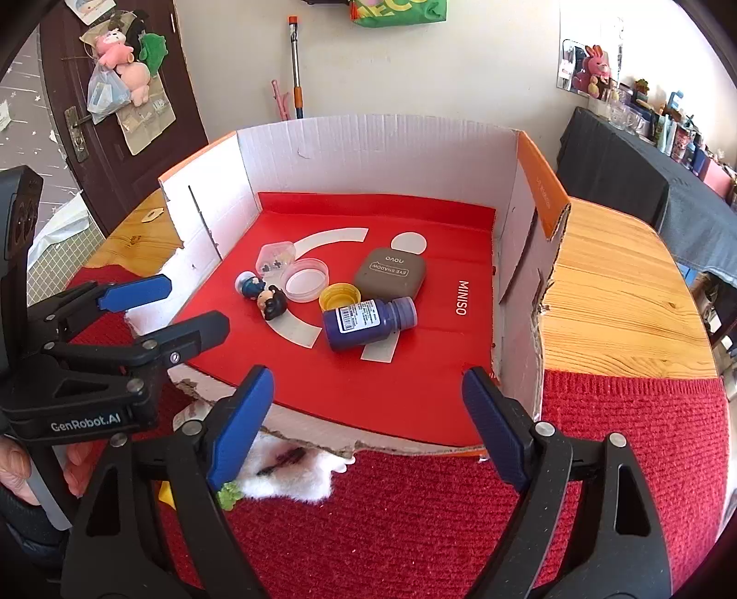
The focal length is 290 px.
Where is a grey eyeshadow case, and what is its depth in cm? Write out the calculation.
Position in the image: (390, 272)
Endpoints: (356, 272), (424, 277)
Span in the image = √((424 − 356)² + (277 − 272)²) = 68 px
True span ≈ 5.1 cm
Distance from the camera = focal length × true span ÷ span in the image = 290 × 5.1 ÷ 68 = 21.8 cm
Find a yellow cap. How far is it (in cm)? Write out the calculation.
Position in the image: (340, 296)
Endpoints: (318, 300), (359, 290)
Span in the image = √((359 − 318)² + (300 − 290)²) = 42 px
True span ≈ 3.1 cm
Distance from the camera = focal length × true span ÷ span in the image = 290 × 3.1 ÷ 42 = 21.4 cm
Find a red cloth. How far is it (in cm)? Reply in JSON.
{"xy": [461, 530], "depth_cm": 10.8}
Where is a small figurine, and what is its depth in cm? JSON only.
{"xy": [263, 295], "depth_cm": 20.4}
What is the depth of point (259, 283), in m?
0.22
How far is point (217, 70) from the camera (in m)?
0.96
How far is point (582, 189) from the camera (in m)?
0.77
